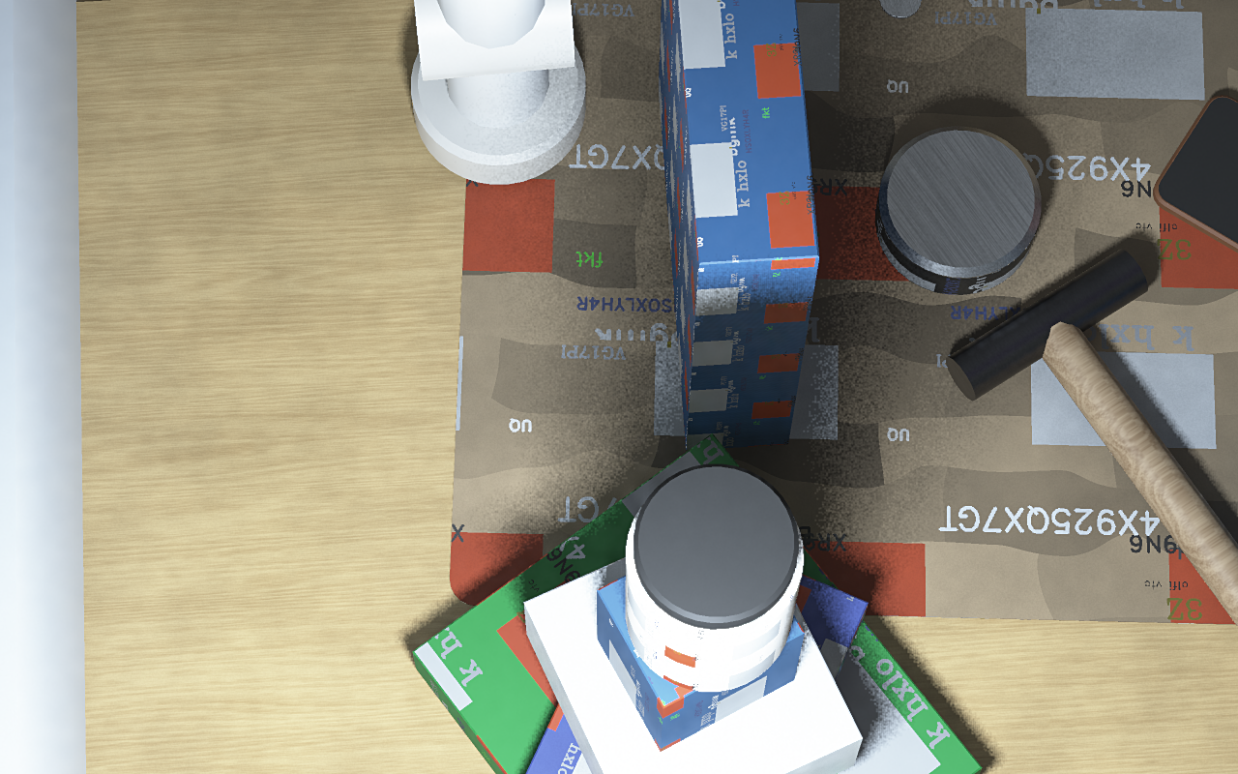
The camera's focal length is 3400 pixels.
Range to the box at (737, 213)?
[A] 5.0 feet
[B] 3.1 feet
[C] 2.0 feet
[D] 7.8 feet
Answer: A
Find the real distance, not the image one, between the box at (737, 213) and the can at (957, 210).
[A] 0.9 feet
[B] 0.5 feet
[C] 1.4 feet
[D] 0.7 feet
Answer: A
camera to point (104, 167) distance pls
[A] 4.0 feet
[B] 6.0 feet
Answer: B
